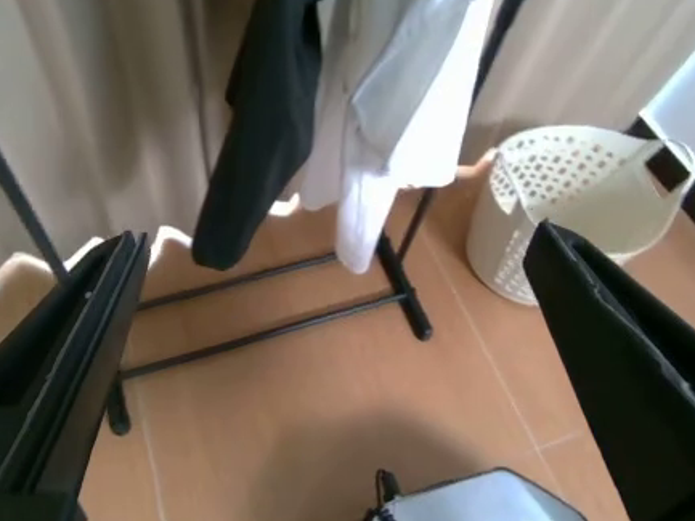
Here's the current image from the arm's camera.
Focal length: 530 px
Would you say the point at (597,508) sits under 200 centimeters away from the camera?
Yes.
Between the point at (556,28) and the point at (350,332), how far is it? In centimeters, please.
About 81.8 centimeters.
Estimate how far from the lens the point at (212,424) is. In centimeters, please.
About 116.1 centimeters.
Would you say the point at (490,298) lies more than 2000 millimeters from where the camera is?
No.
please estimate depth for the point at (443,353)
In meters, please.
About 1.327 meters.
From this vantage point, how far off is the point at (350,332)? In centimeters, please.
About 132.6 centimeters.
